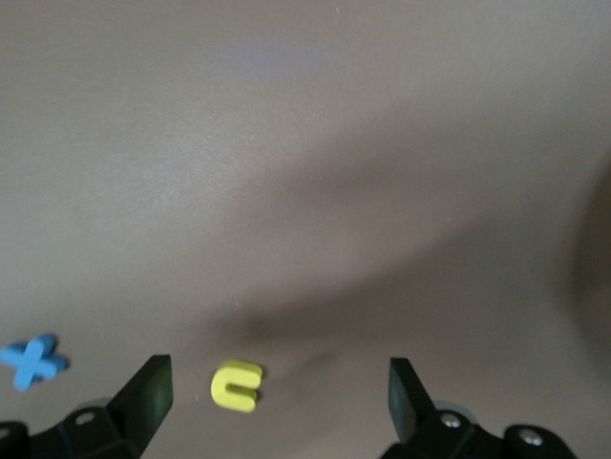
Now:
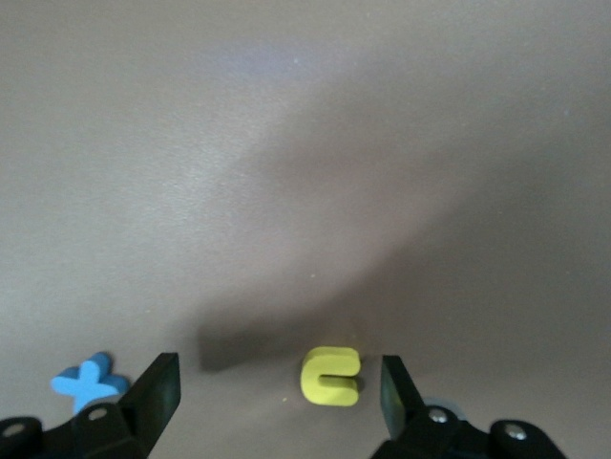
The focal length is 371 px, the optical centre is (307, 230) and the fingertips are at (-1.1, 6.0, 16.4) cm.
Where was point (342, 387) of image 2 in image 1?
[243, 396]
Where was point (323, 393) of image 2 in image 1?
[227, 398]
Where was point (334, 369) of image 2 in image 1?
[239, 380]
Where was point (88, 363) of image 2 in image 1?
[34, 342]
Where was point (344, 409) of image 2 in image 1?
[242, 415]
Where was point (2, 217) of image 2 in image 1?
out of view
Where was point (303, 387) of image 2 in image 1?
[212, 391]
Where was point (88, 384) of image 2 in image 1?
[31, 360]
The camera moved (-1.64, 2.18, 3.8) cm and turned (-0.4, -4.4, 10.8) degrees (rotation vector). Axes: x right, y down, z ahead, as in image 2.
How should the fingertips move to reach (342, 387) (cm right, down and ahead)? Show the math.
Match in image 1: (243, 396)
Lens distortion: small
Corrected for the turn = (243, 396) rotated by (0.4, 4.4, -10.8) degrees = (304, 398)
Parallax in x = 304 - 342 = -38 px
Pixels from centre = 304 - 307 = -3 px
Depth = (focal length * move right - pixels from centre * move ahead) / parallax = (371 * (-1.64) - (-3) * 3.8) / (-38) = (-608.44 - (-11.4)) / (-38) = -597.04 / (-38) = 15.7 cm
Right of the camera = (x - centre x) * depth / focal length = (342 - 307) * 15.7 / 371 = 1.5 cm
Down from the camera = (y - centre y) * depth / focal length = (387 - 230) * 15.7 / 371 = 6.6 cm
From the fingertips = (right, down, depth) - fingertips = (1.5, 6.6, 15.7) - (-1.1, 6.0, 16.4) = (2.6, 0.6, -0.7) cm
If I closed now, would that point be between the fingertips? maybe
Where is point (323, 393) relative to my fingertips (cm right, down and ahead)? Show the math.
Match in image 1: (227, 398)
Lens distortion: small
Corrected for the turn = (227, 398) rotated by (0.4, 4.4, -10.8) degrees = (288, 402)
Parallax in x = 288 - 323 = -35 px
Pixels from centre = 288 - 307 = -19 px
Depth = (focal length * move right - pixels from centre * move ahead) / parallax = (371 * (-1.64) - (-19) * 3.8) / (-35) = (-608.44 - (-72.2)) / (-35) = -536.24 / (-35) = 15.3 cm
Right of the camera = (x - centre x) * depth / focal length = (323 - 307) * 15.3 / 371 = 0.7 cm
Down from the camera = (y - centre y) * depth / focal length = (393 - 230) * 15.3 / 371 = 6.7 cm
From the fingertips = (right, down, depth) - fingertips = (0.7, 6.7, 15.3) - (-1.1, 6.0, 16.4) = (1.8, 0.7, -1.1) cm
If I closed now, would that point be between the fingertips? yes
